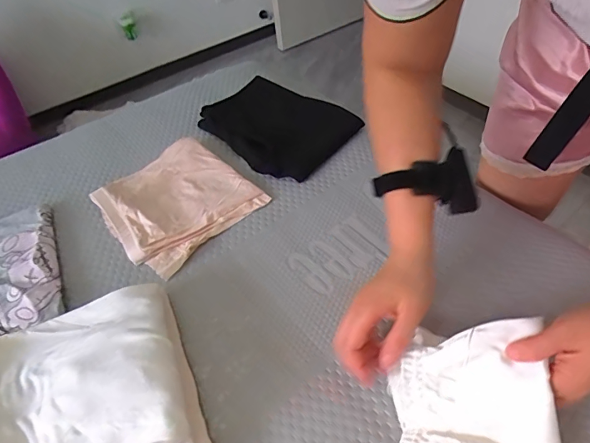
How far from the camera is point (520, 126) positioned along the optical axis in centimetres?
54.7

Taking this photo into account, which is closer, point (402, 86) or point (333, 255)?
point (402, 86)

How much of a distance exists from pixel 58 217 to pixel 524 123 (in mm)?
678

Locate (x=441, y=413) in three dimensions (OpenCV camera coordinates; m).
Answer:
(0.136, 0.178, 0.375)

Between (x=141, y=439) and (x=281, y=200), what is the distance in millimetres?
363

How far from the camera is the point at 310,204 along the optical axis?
62.6 cm

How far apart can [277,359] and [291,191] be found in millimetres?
269

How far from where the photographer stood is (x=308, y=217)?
60.8cm

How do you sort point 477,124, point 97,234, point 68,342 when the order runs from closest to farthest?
point 68,342 < point 97,234 < point 477,124

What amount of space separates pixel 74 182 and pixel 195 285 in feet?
1.02

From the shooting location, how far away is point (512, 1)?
0.94 metres

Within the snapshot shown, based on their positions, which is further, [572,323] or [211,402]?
[211,402]

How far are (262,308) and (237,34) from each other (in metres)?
2.15

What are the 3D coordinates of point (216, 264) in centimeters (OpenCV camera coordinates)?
(-10.4, 5.8, 56.8)

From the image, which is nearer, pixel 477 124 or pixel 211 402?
pixel 211 402

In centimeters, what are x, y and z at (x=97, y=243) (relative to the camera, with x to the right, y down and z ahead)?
(-27.4, 3.1, 60.3)

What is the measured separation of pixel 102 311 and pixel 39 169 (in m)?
0.38

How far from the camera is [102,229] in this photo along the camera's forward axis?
624 millimetres

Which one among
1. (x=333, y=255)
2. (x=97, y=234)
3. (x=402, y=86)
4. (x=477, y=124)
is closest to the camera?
(x=402, y=86)

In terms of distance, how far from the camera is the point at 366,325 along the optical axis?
0.40 m

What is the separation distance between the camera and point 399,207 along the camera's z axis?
427mm

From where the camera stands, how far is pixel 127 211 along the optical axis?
61.1cm

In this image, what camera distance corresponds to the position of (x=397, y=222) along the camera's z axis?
42.9 cm
